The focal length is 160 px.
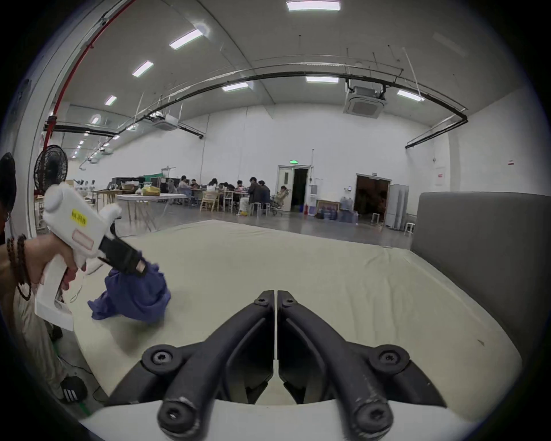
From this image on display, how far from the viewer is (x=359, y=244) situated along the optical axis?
1.185 meters

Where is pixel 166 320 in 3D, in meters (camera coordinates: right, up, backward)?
(-0.278, -0.257, -0.305)

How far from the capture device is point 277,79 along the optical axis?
4.765 metres

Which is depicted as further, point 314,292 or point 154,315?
point 314,292

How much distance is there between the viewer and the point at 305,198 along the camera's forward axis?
7.006 metres

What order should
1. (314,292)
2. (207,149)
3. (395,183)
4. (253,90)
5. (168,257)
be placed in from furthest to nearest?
(207,149) > (395,183) > (253,90) > (168,257) > (314,292)

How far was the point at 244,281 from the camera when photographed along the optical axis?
572 mm

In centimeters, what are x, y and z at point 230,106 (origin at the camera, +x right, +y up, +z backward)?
(-238.1, 602.0, -700.4)

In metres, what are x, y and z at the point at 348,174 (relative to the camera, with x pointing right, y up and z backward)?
(3.161, 2.003, -6.407)

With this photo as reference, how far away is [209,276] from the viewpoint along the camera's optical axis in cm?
56.7

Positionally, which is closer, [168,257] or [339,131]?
[168,257]

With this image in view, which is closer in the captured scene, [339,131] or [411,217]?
[411,217]

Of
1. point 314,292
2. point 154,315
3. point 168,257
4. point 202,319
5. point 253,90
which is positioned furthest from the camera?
point 253,90

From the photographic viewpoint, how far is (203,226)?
1.308 meters

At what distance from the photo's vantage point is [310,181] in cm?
687.0

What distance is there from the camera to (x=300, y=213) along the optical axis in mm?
7148

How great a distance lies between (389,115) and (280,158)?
18.889ft

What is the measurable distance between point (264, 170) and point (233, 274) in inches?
283.23

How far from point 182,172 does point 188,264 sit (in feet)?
32.644

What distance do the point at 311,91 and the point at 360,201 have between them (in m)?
5.342

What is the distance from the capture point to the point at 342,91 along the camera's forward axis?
4.893m

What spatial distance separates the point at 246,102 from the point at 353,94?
598.4 centimetres

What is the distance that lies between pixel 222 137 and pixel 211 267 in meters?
8.753
